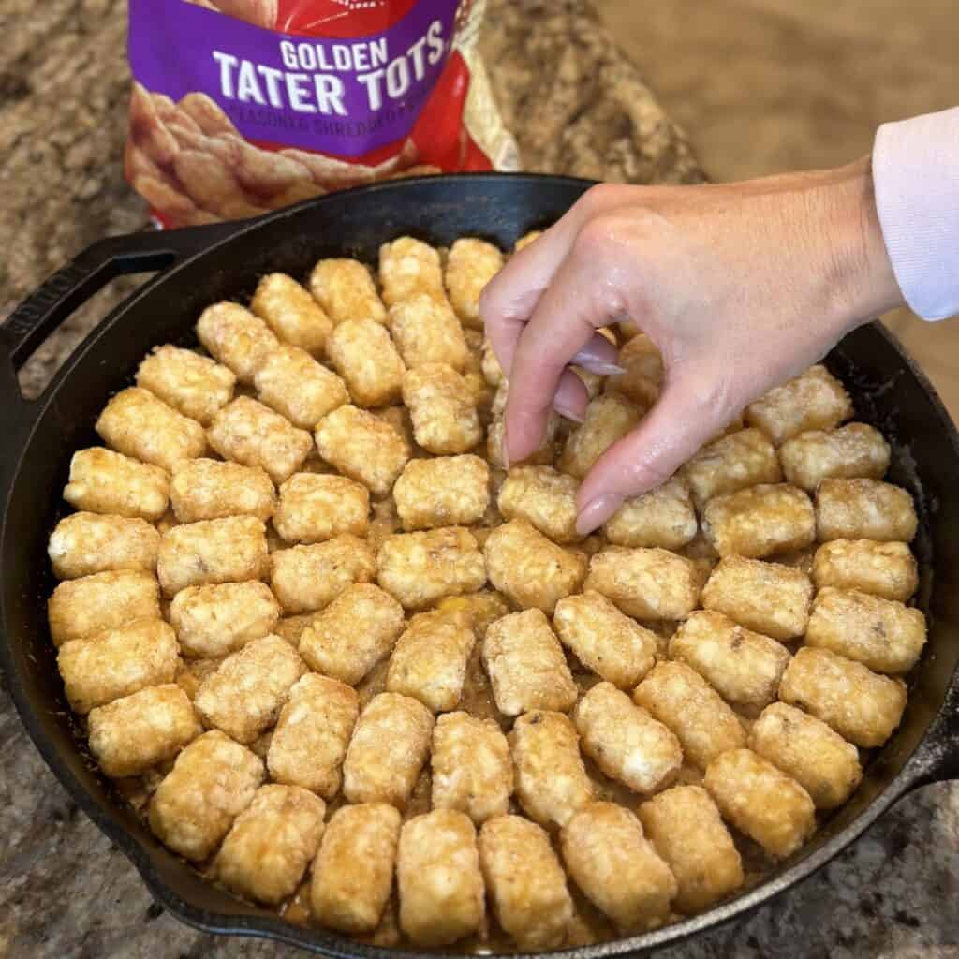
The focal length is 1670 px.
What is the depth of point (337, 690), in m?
0.424
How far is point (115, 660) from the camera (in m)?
0.422
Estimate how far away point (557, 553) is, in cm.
45.0
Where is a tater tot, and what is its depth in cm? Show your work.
Position in the image: (439, 878)
Opposite edges: (437, 809), (441, 945)
Apparent span = √((441 − 437)² + (945 − 809)²) = 136 px
Real span ≈ 3.1 cm
Depth = focal length × real span / apparent span = 1670 × 3.1 / 136 = 38.1 cm
